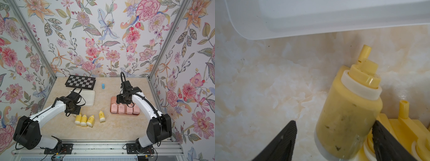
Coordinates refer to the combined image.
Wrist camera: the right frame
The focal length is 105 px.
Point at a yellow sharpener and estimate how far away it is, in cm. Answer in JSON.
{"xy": [348, 109], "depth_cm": 7.7}
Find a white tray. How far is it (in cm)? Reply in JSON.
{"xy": [331, 8], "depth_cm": 13.8}
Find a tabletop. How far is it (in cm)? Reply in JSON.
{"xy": [250, 81], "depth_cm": 18.5}
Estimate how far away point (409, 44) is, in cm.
13.7
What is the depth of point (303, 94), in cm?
17.5
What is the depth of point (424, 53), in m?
0.136
